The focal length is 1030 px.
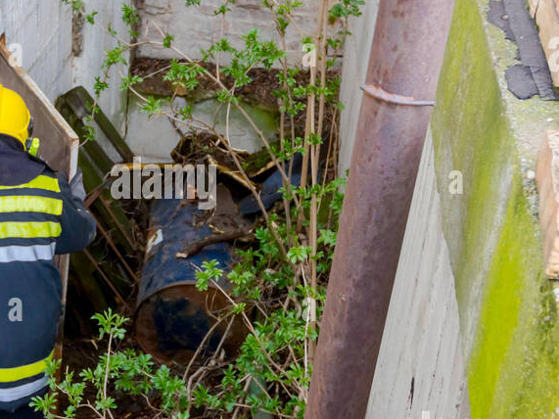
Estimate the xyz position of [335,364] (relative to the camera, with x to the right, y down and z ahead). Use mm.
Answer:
(131, 370, 2467)

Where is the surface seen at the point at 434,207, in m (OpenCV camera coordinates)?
(0.43, -0.01, 2.94)

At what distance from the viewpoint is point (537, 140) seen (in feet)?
7.38

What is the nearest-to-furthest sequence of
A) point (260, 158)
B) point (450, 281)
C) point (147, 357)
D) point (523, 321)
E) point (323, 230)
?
1. point (523, 321)
2. point (450, 281)
3. point (147, 357)
4. point (323, 230)
5. point (260, 158)

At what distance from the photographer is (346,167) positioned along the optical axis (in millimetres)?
5874

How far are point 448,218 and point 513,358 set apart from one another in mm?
783

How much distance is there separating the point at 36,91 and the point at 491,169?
3.53 meters

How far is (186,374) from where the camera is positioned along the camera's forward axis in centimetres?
503

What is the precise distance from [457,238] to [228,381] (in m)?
2.18

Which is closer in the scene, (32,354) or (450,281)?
(450,281)

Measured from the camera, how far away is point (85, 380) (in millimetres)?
4204

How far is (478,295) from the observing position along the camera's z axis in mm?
2258

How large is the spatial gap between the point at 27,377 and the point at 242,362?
0.98 meters

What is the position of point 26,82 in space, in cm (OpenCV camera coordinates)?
(-134, -68, 536)

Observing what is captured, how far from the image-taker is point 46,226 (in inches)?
174

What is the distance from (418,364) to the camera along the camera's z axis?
2.92 meters

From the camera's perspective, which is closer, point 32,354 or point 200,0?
point 32,354

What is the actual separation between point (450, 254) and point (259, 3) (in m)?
5.14

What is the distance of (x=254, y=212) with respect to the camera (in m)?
6.45

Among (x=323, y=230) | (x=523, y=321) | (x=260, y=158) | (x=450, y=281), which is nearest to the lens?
(x=523, y=321)

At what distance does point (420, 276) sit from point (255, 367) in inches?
68.9

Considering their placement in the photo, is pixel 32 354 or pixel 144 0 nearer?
pixel 32 354

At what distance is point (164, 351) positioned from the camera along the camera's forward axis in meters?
5.80
